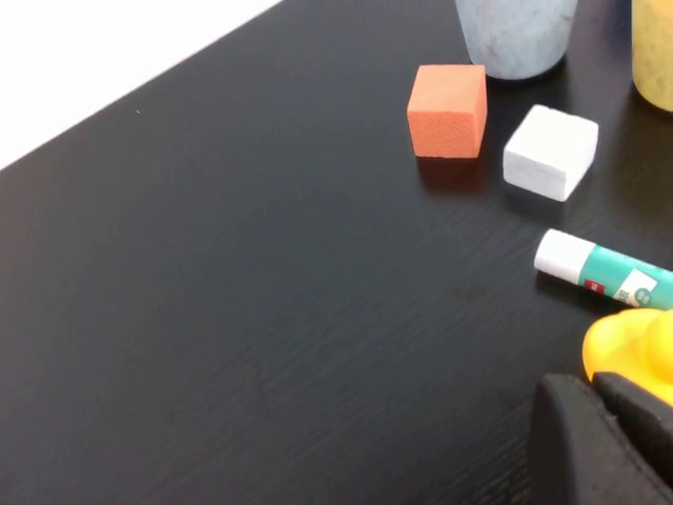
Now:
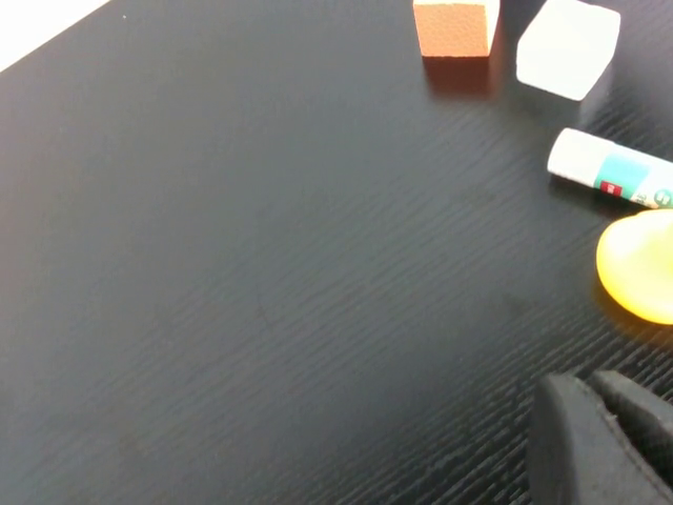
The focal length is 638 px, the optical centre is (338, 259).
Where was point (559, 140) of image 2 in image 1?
[545, 240]
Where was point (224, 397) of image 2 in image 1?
[223, 487]
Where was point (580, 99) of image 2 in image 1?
[563, 200]
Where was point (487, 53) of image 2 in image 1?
[475, 155]
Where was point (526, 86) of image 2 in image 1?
[512, 187]
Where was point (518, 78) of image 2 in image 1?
[505, 179]
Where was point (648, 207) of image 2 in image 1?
[630, 306]
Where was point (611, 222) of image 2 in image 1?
[596, 319]
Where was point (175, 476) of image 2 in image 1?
out of view
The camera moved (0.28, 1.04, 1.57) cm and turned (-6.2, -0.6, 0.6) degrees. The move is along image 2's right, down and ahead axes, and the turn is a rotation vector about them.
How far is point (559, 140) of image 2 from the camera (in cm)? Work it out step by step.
Match in image 1: (545, 240)
Lens distortion: small
Corrected for the turn = (545, 240) rotated by (6.2, 0.6, -0.6) degrees = (554, 168)
Disparity in y = 168 − 140 = 28 px
Pixels from centre = 168 − 259 = -91 px
Depth = (focal length × move down − pixels from centre × move ahead) ÷ disparity = (638 × 1.04 − (-91) × 1.57) ÷ 28 = (663.52 − (-142.87)) ÷ 28 = 806.39 ÷ 28 = 28.8 cm
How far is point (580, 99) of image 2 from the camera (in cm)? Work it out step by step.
Match in image 1: (563, 200)
Lens distortion: small
Corrected for the turn = (563, 200) rotated by (6.2, 0.6, -0.6) degrees = (573, 127)
Disparity in y = 127 − 99 = 28 px
Pixels from centre = 127 − 259 = -132 px
Depth = (focal length × move down − pixels from centre × move ahead) ÷ disparity = (638 × 1.04 − (-132) × 1.57) ÷ 28 = (663.52 − (-207.24)) ÷ 28 = 870.76 ÷ 28 = 31.1 cm
